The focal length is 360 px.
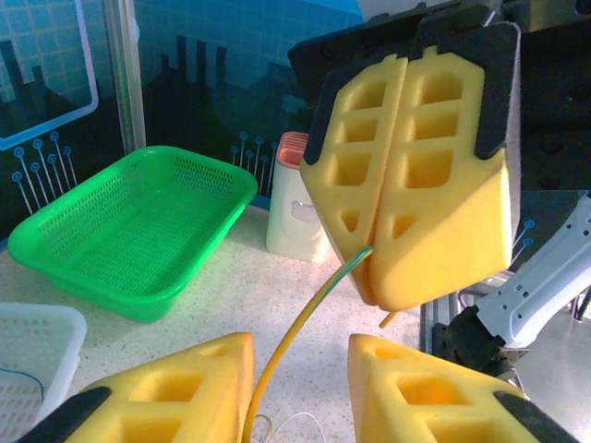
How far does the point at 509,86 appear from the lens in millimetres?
77

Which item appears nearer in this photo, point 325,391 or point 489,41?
point 489,41

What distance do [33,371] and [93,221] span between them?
271 millimetres

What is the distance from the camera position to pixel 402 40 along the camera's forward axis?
0.114 meters

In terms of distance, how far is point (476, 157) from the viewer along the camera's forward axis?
0.074m

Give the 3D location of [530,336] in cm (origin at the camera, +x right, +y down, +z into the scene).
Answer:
(28.2, 13.9, 42.7)

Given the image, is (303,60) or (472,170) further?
(303,60)

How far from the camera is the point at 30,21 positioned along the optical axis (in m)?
0.557

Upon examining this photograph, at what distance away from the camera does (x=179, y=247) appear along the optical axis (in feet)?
2.163

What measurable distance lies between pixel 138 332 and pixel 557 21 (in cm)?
56.4

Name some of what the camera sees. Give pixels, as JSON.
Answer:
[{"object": "yellow cable", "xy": [297, 323]}]

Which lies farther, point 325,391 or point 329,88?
point 325,391

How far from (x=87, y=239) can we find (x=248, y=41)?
0.461 meters

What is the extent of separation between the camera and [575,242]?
1.268 ft

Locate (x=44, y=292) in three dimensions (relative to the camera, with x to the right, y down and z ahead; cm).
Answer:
(-38.6, 11.0, 54.8)

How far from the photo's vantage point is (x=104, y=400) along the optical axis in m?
0.060

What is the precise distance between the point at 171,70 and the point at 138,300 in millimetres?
511

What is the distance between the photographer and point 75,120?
69.6 cm
